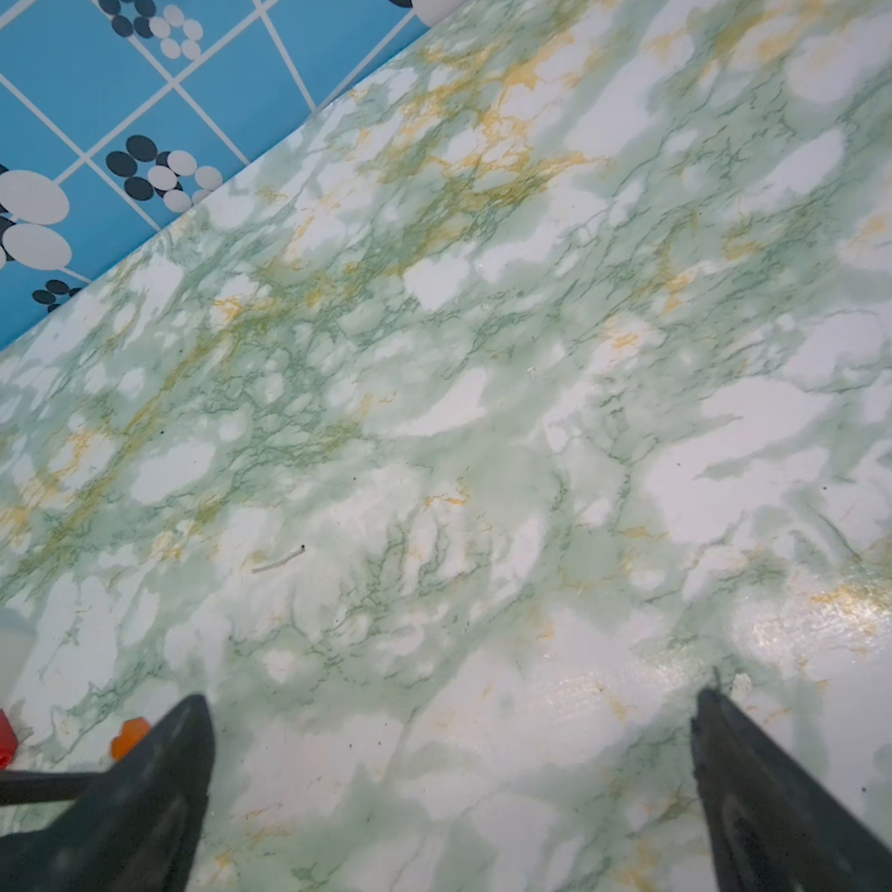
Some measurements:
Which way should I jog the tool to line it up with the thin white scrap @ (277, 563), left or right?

left

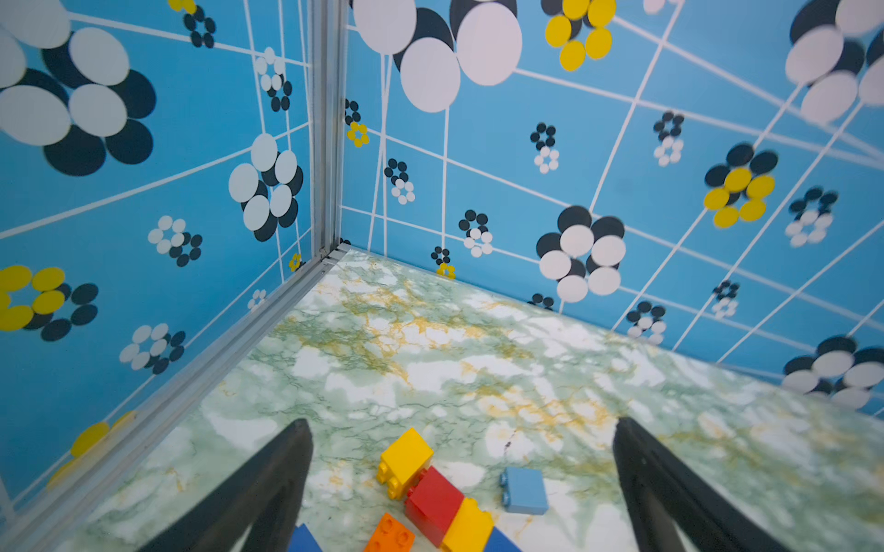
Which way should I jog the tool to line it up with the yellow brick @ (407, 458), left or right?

left

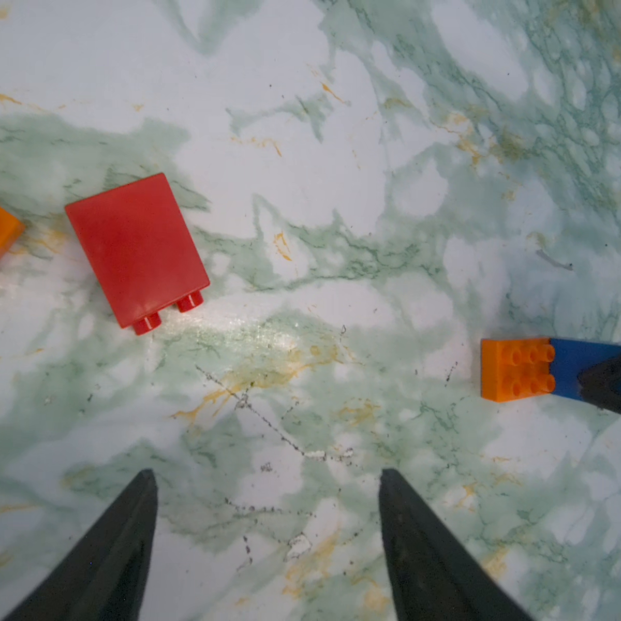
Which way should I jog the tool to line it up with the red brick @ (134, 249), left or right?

left

